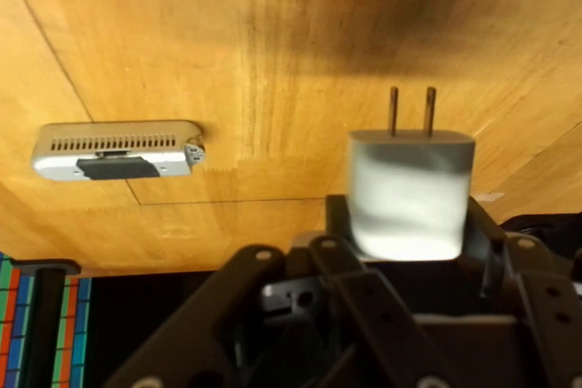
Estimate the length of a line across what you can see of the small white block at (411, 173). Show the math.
Actual size: about 4.2 cm
Edge pixels: (349, 171), (471, 176)
Size in pixels = sqrt((471 - 349)^2 + (176 - 171)^2) = 122 px
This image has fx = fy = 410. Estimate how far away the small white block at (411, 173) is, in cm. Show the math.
Distance from the camera = focal length * actual size / size in pixels = 410 * 4.2 / 122 = 14.1 cm
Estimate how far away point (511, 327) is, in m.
0.092
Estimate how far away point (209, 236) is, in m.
0.413
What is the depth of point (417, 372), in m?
0.070
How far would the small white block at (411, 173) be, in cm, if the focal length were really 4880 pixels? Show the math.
Distance from the camera = focal length * actual size / size in pixels = 4880 * 4.2 / 122 = 168.0 cm
